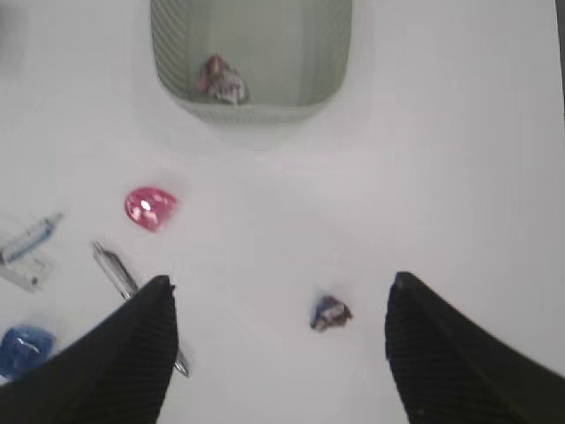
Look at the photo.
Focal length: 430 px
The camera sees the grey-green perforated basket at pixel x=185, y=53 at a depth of forty-one centimetres.
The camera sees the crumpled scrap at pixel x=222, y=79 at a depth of forty-one centimetres.
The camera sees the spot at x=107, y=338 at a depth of eight centimetres.
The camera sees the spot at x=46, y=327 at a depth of thirty-eight centimetres.
